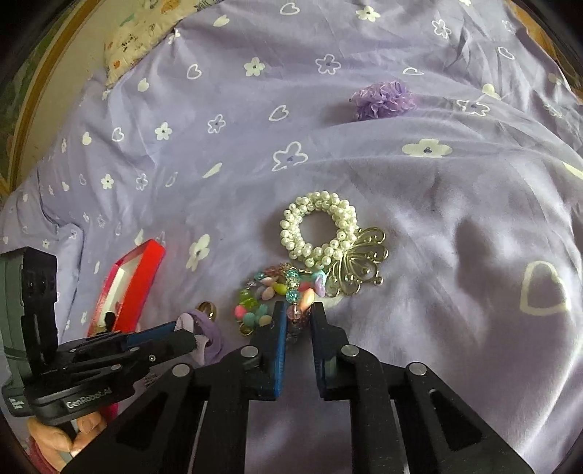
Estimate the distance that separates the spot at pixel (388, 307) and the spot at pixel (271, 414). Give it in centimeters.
8.7 centimeters

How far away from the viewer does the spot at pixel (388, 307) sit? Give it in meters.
0.109 meters

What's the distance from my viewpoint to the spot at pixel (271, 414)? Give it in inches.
3.9 inches

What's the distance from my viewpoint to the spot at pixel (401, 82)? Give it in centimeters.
24.3 centimeters

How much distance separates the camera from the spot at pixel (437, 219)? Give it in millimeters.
119 millimeters

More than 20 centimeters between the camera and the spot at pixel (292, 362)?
no

